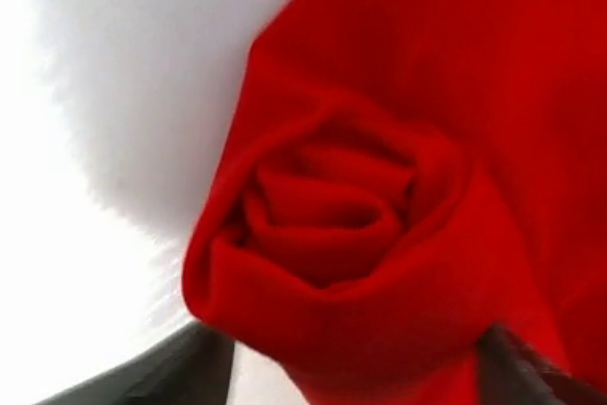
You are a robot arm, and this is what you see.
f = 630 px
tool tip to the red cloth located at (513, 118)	6.9 centimetres
